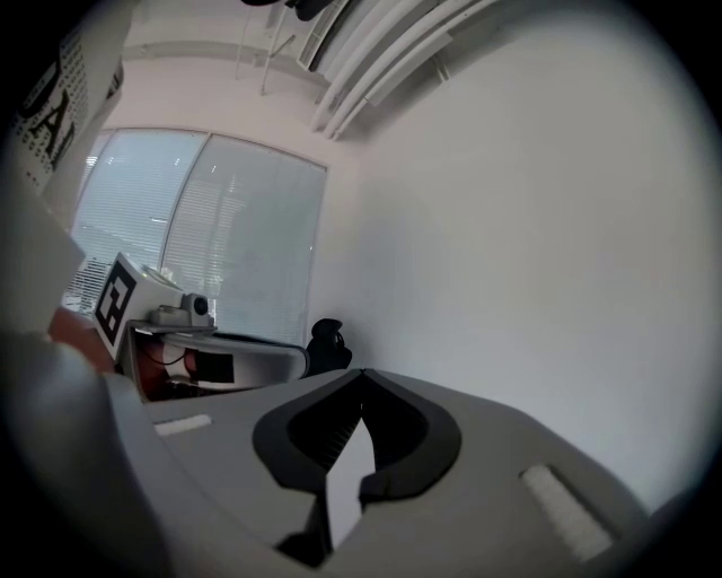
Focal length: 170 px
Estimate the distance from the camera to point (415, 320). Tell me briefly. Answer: Close to 0.81 m.
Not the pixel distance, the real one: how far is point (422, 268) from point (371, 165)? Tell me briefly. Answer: approx 1.15 m
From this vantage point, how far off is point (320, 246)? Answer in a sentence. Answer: The camera is 1.39 m from point (320, 246).
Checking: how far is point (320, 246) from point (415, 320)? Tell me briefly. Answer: 0.98 m
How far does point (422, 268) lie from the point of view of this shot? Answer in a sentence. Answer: Its depth is about 0.81 m.
